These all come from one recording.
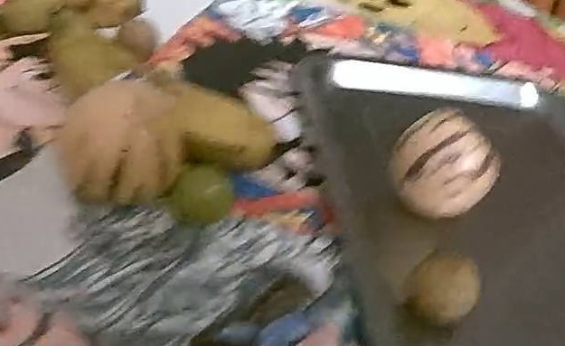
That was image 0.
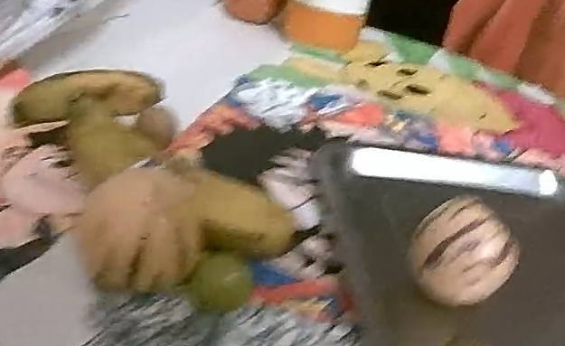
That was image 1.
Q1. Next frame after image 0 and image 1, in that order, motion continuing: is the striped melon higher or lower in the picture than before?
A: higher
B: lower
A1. B

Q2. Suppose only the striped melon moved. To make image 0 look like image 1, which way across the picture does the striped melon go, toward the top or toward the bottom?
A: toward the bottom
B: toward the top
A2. A

